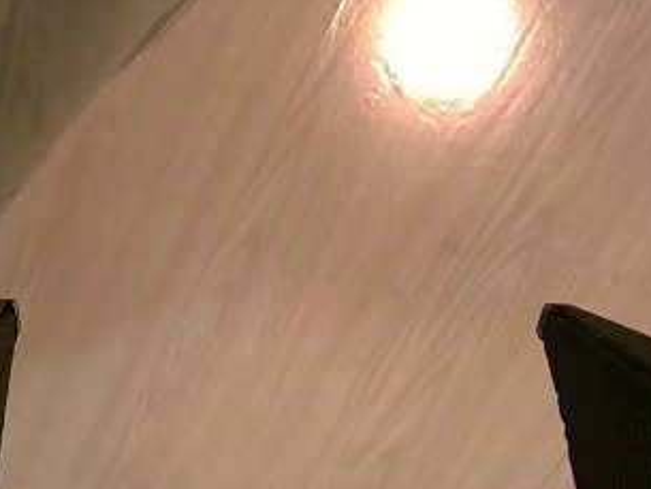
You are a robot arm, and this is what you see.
Looking at pixel (496,246) and pixel (566,340), what sits nearer the lens is pixel (566,340).
Relative to the camera, pixel (511,45) sits at a depth of 60.5 cm.
Looking through the camera, pixel (71,282) is about 65.5 cm away.
Pixel (220,43) appears at a camera distance of 59.3 cm.
Measured from the camera, pixel (233,92) is 61.0 cm away.
Pixel (124,221) has a depth from the camera of 65.0 cm.
The direct distance between pixel (496,246) and pixel (566,340) works out to 57.0 cm.
